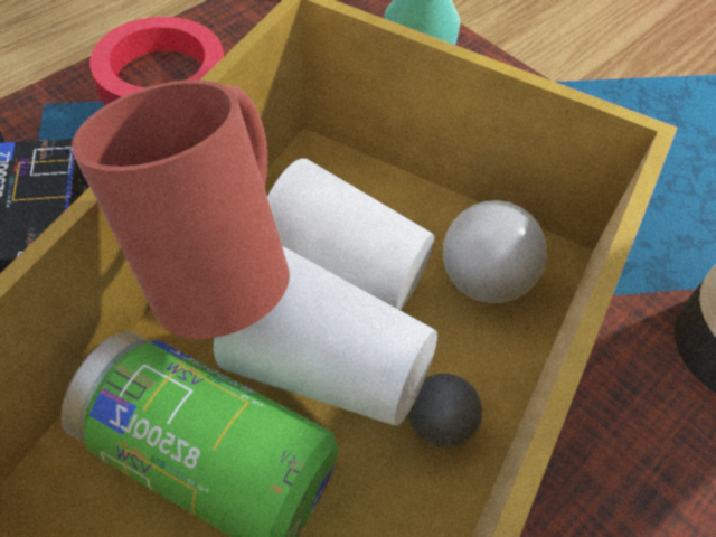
1. What's the straight distance from the mug at 188,203 over to the jar at 199,437?
A: 15 millimetres
B: 122 millimetres
C: 61 millimetres
D: 30 millimetres
B
2. Which is nearer in depth, the jar at 199,437 or point 359,184?
A: point 359,184
B: the jar at 199,437
B
3. Need the farther of the mug at 188,203 and the ball at 495,252 from the camera.
A: the mug
B: the ball
B
4. From this vantage point, how far off is point 94,467?
A: 405 millimetres
B: 863 millimetres
C: 190 millimetres
D: 1837 millimetres
A
5. Compute the depth of point 527,464 in camera coordinates.
A: 139 millimetres
B: 640 millimetres
C: 1374 millimetres
D: 298 millimetres
D
6. Looking at this photo, what's the depth of the cup at 349,233?
A: 427 millimetres
B: 254 millimetres
A
7. Does the gap between the lens and point 167,86 exceed 100 millimetres?
A: No
B: Yes
B
8. the camera and point 82,263 less than 800 millimetres apart?
A: Yes
B: No
A
